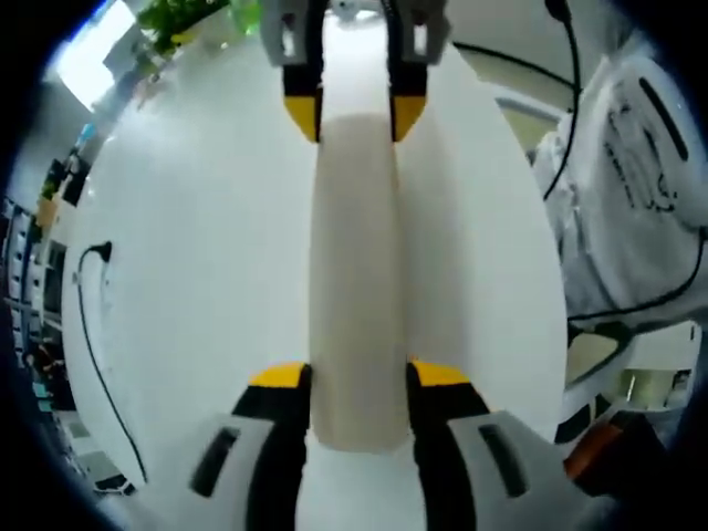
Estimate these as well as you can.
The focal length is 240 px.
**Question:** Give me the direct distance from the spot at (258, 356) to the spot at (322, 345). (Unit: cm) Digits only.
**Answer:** 7.6

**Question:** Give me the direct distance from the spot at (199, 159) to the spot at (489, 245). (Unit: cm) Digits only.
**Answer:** 32.7

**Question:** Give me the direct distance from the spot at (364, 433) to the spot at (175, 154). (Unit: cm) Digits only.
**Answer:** 39.2

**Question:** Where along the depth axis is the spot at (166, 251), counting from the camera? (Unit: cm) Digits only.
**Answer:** 19.0

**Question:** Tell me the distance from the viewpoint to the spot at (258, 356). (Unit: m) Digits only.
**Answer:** 0.160

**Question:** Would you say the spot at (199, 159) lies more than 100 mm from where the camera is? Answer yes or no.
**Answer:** yes

